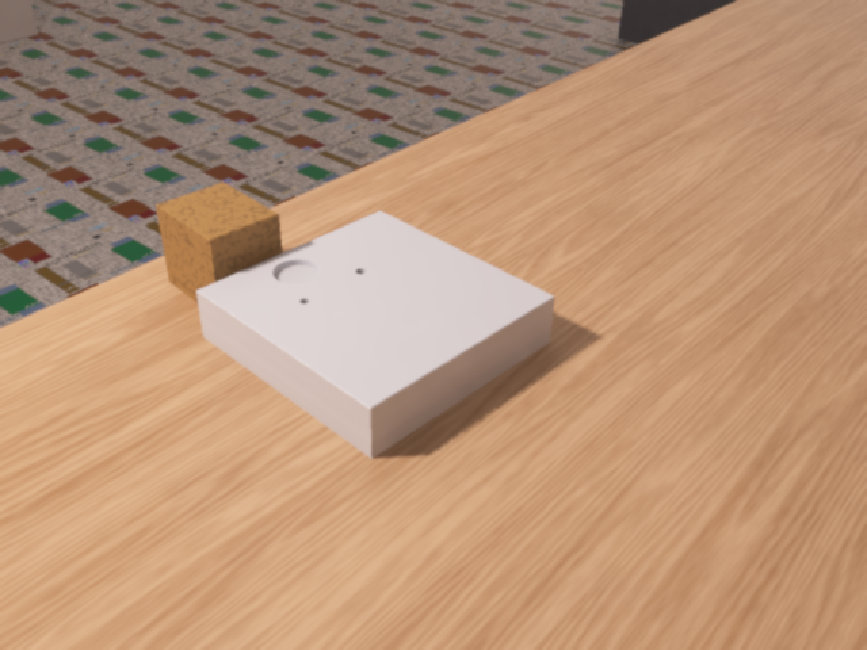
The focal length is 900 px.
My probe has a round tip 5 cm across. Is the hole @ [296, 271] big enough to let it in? no
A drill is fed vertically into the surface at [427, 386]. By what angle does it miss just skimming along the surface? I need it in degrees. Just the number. 0
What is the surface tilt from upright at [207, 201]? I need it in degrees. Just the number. 90
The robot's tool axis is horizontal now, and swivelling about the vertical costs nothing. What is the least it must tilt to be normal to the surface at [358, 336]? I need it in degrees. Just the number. 90
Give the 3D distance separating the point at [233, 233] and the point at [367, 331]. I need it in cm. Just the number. 11
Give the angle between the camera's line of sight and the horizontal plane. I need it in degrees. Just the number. 35
